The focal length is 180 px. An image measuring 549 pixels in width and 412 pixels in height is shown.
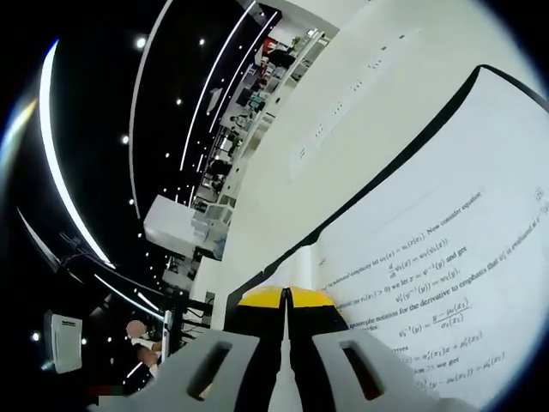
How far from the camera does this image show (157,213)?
3760mm

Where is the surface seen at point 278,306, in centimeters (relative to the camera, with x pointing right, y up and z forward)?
(-0.2, -4.9, 8.2)

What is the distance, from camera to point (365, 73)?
6.45 inches

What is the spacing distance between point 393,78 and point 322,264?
0.594ft

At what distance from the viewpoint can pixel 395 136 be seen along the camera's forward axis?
4.02 inches

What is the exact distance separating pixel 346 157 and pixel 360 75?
0.454 feet

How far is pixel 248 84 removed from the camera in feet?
12.732

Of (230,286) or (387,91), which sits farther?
(230,286)

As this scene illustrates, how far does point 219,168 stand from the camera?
4.426 metres

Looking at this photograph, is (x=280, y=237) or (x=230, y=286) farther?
(x=230, y=286)

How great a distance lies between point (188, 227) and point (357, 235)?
446.5cm

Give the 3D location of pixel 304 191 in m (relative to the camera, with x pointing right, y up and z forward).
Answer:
(0.026, 0.021, 0.208)

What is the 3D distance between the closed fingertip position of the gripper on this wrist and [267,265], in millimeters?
100

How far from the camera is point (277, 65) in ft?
10.237

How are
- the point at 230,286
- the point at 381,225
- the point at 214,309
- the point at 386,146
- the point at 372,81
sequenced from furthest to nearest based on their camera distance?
1. the point at 214,309
2. the point at 230,286
3. the point at 372,81
4. the point at 386,146
5. the point at 381,225

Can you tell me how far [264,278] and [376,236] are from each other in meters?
0.163

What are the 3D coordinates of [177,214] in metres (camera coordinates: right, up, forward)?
(-2.603, -0.102, 4.009)

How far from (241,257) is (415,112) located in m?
0.360

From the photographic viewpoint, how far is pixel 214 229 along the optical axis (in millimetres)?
3440

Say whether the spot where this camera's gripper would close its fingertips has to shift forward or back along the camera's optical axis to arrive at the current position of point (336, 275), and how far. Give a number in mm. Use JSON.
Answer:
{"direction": "back", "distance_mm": 27}

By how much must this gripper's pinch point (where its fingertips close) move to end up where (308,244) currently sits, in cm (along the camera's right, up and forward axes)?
(1.9, 3.2, 3.2)

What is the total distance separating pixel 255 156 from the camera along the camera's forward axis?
2.597 feet

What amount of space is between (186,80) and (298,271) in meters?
4.592

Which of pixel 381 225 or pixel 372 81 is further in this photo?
pixel 372 81

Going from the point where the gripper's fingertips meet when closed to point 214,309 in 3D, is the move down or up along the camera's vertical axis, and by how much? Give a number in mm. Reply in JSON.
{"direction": "down", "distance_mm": 233}

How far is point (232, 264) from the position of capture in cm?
41.3

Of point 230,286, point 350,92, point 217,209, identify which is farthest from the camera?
point 217,209
